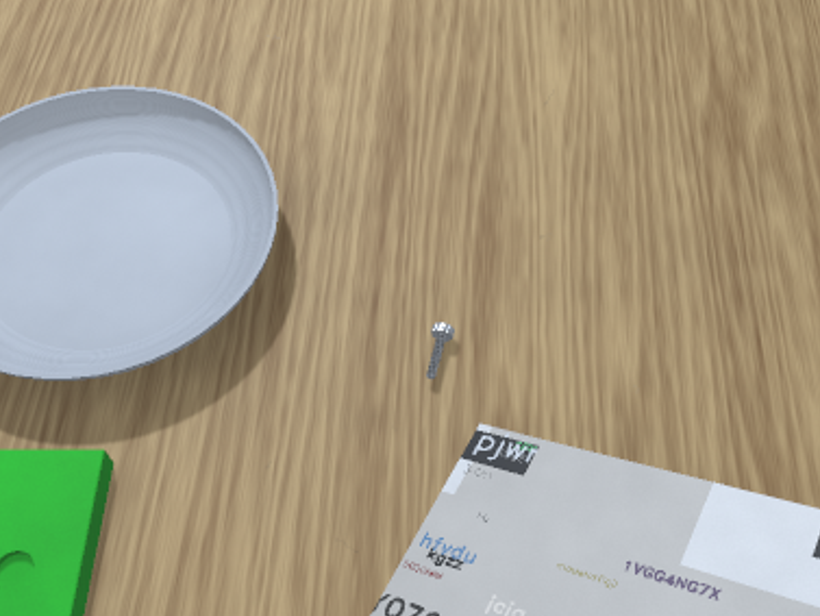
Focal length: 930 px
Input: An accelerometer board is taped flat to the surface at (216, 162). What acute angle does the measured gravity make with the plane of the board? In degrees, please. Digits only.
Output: 60
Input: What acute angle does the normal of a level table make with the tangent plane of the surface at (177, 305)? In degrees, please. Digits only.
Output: 88
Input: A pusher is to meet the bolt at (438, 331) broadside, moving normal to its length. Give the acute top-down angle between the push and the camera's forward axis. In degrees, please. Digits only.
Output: 76
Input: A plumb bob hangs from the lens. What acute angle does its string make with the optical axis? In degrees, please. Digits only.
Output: 33
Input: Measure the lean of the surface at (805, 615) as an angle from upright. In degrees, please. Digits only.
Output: 65
